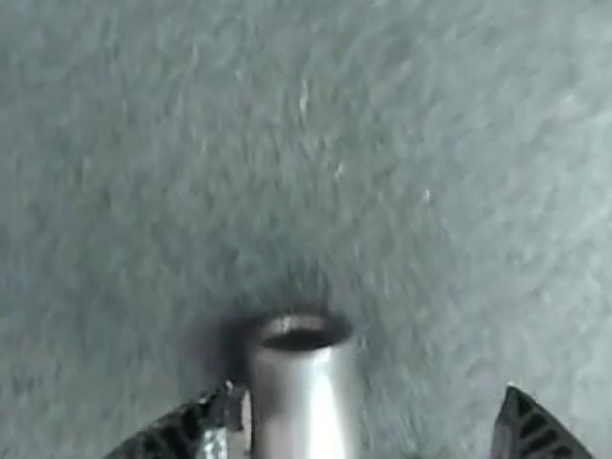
Depth to point (x=408, y=303), please. In centimeters, please.
Around 14.9 cm.
How far does the camera sit from point (x=227, y=139)? In centimeters, please.
Around 13.4 cm.
If I drew a straight line from point (x=408, y=303) to point (x=503, y=127), how long would it be? In centimeters, please.
Around 3.6 cm.
what is distance of point (x=410, y=262) to the camera
In centimeters, please.
Around 14.7 cm.
